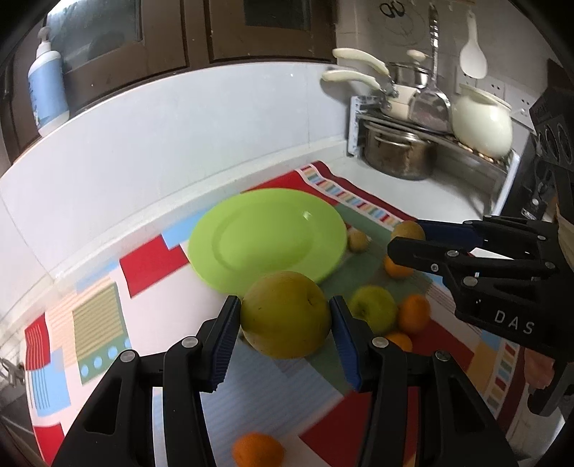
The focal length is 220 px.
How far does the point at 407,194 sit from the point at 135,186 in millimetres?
499

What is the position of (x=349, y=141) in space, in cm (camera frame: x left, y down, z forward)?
(-16.5, -25.8, 49.8)

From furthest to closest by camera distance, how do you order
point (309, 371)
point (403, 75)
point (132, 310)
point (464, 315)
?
point (403, 75), point (132, 310), point (309, 371), point (464, 315)

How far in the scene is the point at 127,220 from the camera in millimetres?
286

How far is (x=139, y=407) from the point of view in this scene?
0.045 meters

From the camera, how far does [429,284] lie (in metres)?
0.239

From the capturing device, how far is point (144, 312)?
23.1cm

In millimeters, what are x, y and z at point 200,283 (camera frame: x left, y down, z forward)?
(107, 51, 264)

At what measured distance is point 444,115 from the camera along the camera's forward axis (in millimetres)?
298

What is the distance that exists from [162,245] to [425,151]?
0.554 metres

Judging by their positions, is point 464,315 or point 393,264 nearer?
point 464,315

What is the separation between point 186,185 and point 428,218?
0.429m

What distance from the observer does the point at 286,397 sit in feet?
0.536

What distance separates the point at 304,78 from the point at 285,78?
5.3cm

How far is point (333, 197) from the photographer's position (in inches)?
15.36

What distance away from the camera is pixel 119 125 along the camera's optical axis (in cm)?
20.7

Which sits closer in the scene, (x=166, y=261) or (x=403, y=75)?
(x=166, y=261)
